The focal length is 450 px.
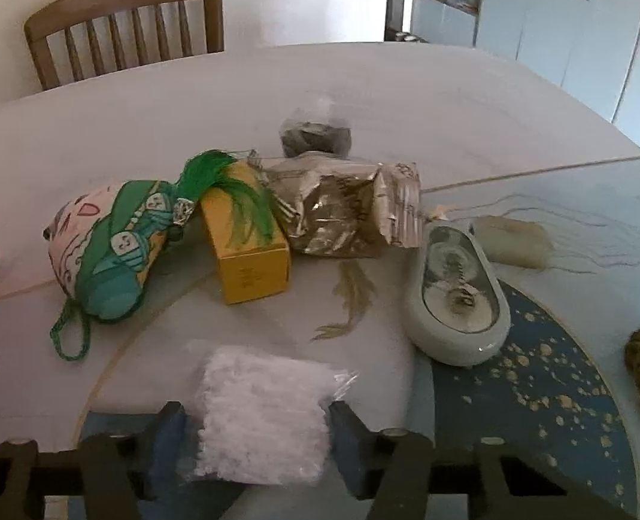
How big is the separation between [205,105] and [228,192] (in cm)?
17.5

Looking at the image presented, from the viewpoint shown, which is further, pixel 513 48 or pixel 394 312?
pixel 513 48

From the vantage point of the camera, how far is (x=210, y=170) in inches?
8.52

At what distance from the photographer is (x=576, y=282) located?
0.753 ft

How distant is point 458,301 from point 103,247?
155 mm

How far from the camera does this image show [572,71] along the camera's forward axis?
5.799ft

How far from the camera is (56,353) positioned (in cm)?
17.3

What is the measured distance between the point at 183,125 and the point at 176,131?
11 mm

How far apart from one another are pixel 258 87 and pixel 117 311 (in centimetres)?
26.9

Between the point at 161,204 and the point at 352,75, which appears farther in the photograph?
the point at 352,75

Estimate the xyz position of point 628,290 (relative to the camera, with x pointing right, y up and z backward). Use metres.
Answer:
(0.192, -0.013, -0.229)

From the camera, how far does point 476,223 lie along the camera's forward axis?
233 millimetres

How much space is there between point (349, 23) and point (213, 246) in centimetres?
119.2

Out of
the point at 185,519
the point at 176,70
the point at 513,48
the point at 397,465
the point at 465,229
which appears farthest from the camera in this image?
the point at 513,48

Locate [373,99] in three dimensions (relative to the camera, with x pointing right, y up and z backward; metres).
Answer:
(0.048, 0.137, -0.365)

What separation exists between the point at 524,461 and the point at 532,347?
127 millimetres

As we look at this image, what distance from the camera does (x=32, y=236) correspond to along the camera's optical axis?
0.227 metres

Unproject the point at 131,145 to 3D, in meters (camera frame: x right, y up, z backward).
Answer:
(-0.134, 0.086, -0.298)

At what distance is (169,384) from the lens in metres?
0.169

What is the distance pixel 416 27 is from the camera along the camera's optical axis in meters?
2.677

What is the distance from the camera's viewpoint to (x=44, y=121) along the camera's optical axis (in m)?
0.331

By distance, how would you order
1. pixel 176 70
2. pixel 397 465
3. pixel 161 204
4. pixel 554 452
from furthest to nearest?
pixel 176 70, pixel 161 204, pixel 554 452, pixel 397 465

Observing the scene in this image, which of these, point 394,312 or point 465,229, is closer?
point 394,312
